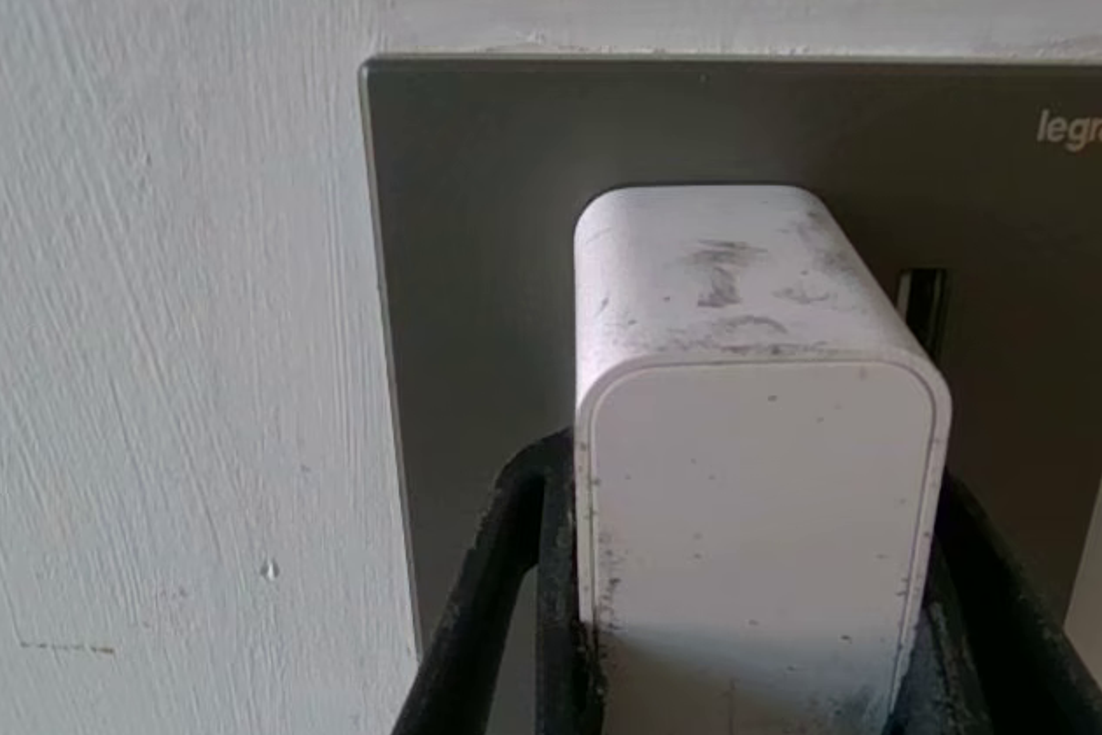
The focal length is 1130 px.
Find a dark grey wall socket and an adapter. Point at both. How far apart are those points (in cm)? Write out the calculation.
Dark grey wall socket: at (487, 228), depth ≈ 12.5 cm
Adapter: at (760, 576), depth ≈ 9.8 cm
Difference in the image plane ≈ 4.6 cm
Depth difference = 12.5 - 9.8 = 2.7 cm
Distance = sqrt(difference in the image plane^2 + depth difference^2) = sqrt(4.6^2 + 2.7^2) = 5.3 cm
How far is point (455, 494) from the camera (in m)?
0.14
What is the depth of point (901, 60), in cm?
12.1
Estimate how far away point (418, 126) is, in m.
0.12
